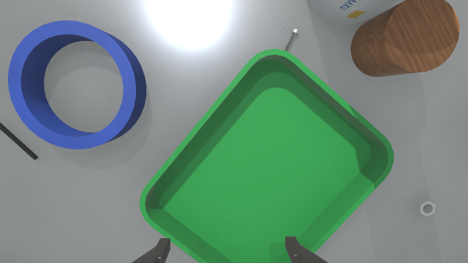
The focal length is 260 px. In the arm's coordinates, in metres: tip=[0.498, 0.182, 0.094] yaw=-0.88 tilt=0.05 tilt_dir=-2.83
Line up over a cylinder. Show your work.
Cylinder: pixel (406, 39)
Spot straight below the gripper: (229, 194)
Gap right in the image ≈ 0.116 m
Gap up in the image ≈ 0.122 m
Image right, in the arm's axes = (cos(yaw), sin(yaw)) = (cos(-0.88), sin(-0.88)) = (0.637, -0.771)
Image up, in the arm's axes = (-sin(yaw), cos(yaw)) = (0.771, 0.637)
Move = gap right * image right + gap up * image up = 0.116 * (0.637, -0.771) + 0.122 * (0.771, 0.637) = (0.168, -0.012) m
Target = tip + move = (0.498, 0.182) + (0.168, -0.012) = (0.666, 0.170) m
Distance to move = sqrt(0.168^2 + (-0.012)^2) = 0.168 m
Lined up already (within 0.02 m)? 0.168 >= 0.02, so no
